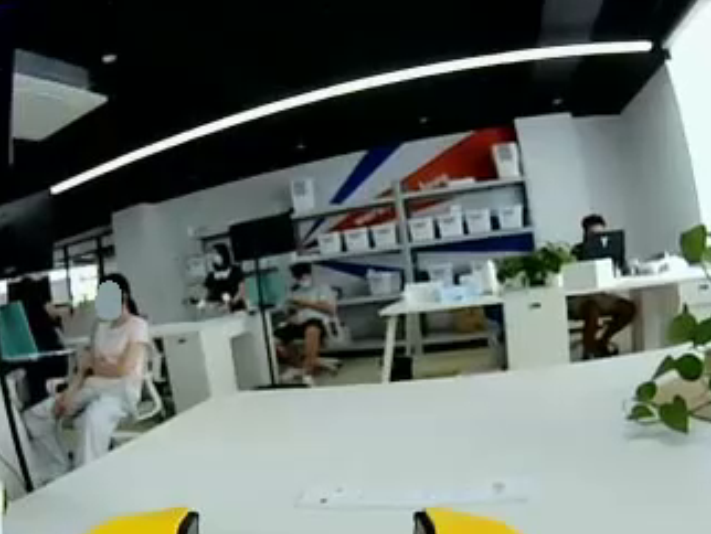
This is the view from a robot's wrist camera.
1. Please tell me the depth of the spot at (255, 528) as seen from the camera.
approximately 1.5 feet
2. Given 9.5 feet, is the spot at (36, 219) nearer the camera than that? Answer yes or no.
yes
3. The spot at (484, 290) and the spot at (599, 155): which is further from the camera?
the spot at (599, 155)
4. depth from camera for the spot at (257, 193)
approximately 18.6 feet
5. what is distance of the spot at (164, 248) to the camera
approximately 18.3 feet
6. How far does the camera sit from the spot at (391, 257)?
approximately 18.3 feet
